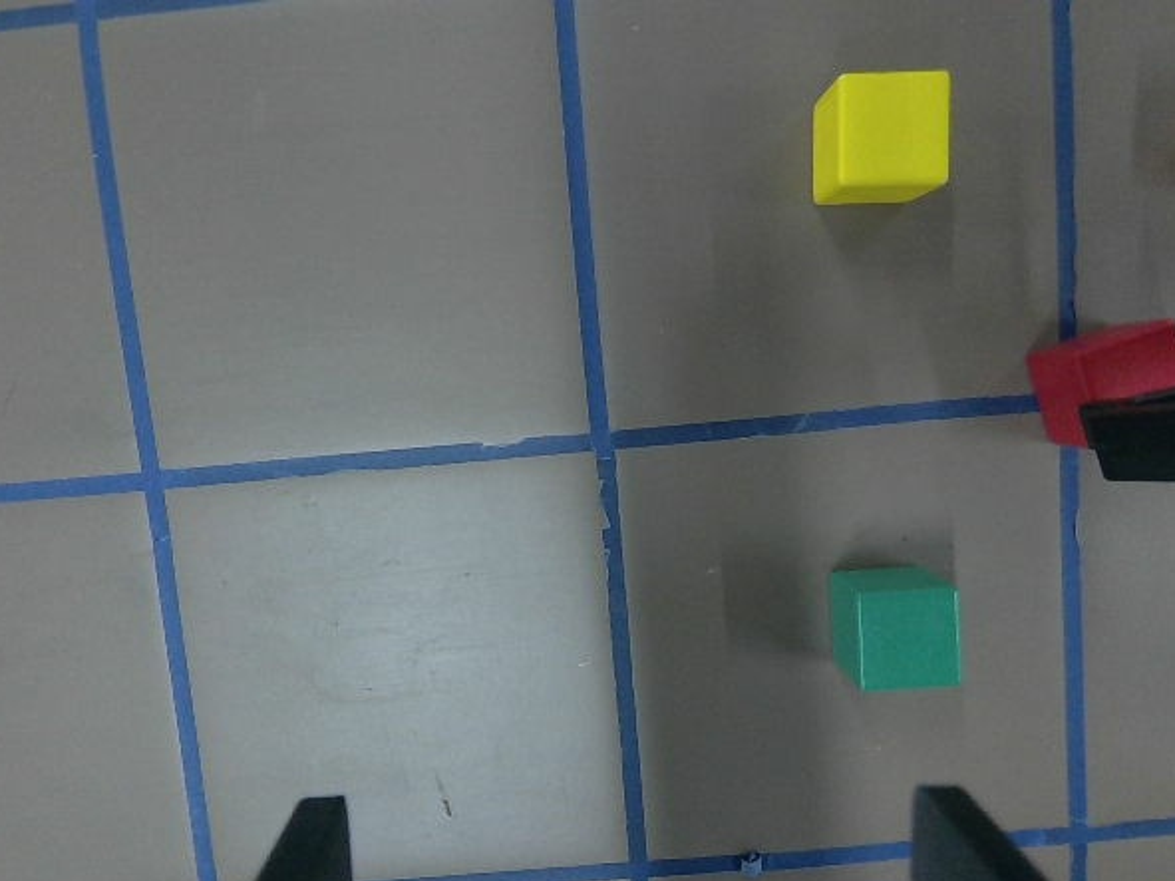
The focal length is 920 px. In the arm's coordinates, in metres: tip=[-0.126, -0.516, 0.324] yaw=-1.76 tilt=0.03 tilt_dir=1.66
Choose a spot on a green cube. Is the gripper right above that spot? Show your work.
Green cube: pixel (897, 635)
Going straight down, the gripper lands at: (593, 517)
Gap right in the picture ~ 0.147 m
Gap up in the picture ~ -0.052 m
Picture right, in the arm's axes = (cos(yaw), sin(yaw)) = (cos(-1.76), sin(-1.76)) = (-0.188, -0.982)
Picture up, in the arm's axes = (-sin(yaw), cos(yaw)) = (0.982, -0.188)
Move = gap right * picture right + gap up * picture up = 0.147 * (-0.188, -0.982) + (-0.052) * (0.982, -0.188) = (-0.079, -0.135) m
New position = tip + move = (-0.126, -0.516) + (-0.079, -0.135) = (-0.205, -0.651) m
Distance to move = sqrt((-0.079)**2 + (-0.135)**2) = 0.156 m
Lined up (within 0.02 m)? 0.156 >= 0.02, so no
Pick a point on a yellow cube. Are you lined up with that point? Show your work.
Yellow cube: pixel (879, 124)
Going straight down, the gripper lands at: (593, 517)
Gap right in the picture ~ 0.130 m
Gap up in the picture ~ 0.187 m
Picture right, in the arm's axes = (cos(yaw), sin(yaw)) = (cos(-1.76), sin(-1.76)) = (-0.188, -0.982)
Picture up, in the arm's axes = (-sin(yaw), cos(yaw)) = (0.982, -0.188)
Move = gap right * picture right + gap up * picture up = 0.130 * (-0.188, -0.982) + 0.187 * (0.982, -0.188) = (0.159, -0.163) m
New position = tip + move = (-0.126, -0.516) + (0.159, -0.163) = (0.033, -0.679) m
Distance to move = sqrt(0.159**2 + (-0.163)**2) = 0.228 m
Lined up (within 0.02 m)? 0.228 >= 0.02, so no
